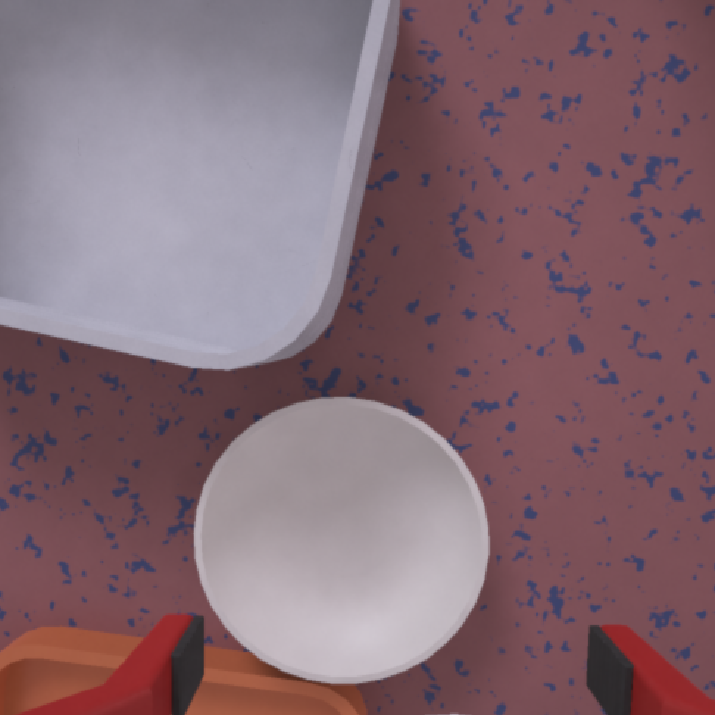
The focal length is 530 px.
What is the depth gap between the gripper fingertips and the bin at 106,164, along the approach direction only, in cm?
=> 12.7 centimeters
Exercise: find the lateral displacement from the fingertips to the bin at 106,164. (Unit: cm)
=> Left: 11.9 centimeters
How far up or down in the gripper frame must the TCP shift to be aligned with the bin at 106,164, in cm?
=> Up: 15.0 centimeters
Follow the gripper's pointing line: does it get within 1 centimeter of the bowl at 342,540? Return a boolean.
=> False
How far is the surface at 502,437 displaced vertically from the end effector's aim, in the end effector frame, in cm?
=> Up: 2.8 centimeters
